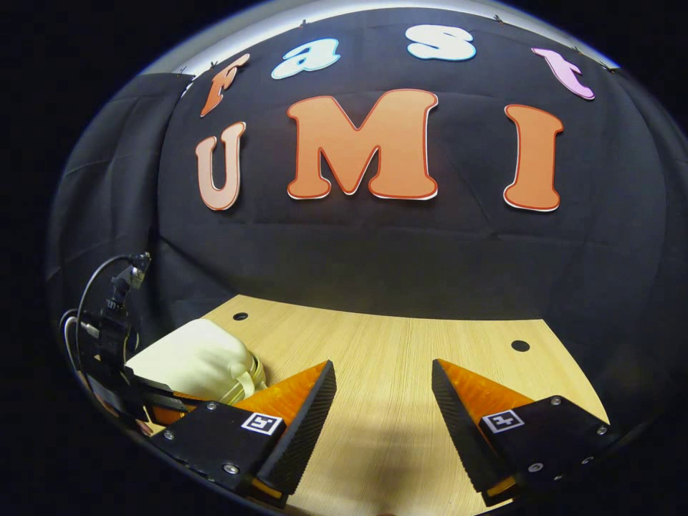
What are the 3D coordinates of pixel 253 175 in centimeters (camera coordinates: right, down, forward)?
(-26.2, -25.9, 56.8)

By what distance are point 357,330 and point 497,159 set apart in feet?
1.951

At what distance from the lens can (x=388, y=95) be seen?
38.1 centimetres

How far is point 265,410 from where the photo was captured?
0.084 meters

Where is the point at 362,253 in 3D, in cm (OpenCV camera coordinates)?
(4.5, -1.3, 56.3)

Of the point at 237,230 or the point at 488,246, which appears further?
the point at 237,230

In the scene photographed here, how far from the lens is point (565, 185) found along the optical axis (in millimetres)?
307

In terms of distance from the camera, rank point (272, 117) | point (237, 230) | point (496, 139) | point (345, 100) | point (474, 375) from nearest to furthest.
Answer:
point (474, 375) < point (496, 139) < point (345, 100) < point (272, 117) < point (237, 230)

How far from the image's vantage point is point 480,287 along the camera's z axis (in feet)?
1.638

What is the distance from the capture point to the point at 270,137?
513mm

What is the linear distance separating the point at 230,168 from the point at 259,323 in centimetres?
53.9

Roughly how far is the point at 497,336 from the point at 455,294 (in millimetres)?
186

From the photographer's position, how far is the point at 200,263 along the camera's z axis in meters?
0.799

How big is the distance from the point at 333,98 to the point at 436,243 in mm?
474

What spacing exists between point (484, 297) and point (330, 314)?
17.86 inches

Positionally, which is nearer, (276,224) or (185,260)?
(276,224)

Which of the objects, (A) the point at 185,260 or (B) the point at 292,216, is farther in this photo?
(A) the point at 185,260

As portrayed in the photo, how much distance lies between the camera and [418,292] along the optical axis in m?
0.567

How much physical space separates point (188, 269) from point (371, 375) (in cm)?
87.4

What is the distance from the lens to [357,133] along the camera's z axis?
0.436 m

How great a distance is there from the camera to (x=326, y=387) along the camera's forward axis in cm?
12.3

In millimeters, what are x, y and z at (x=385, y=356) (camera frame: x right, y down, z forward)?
(91, 262, 483)

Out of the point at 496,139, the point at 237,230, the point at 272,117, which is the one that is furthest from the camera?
the point at 237,230
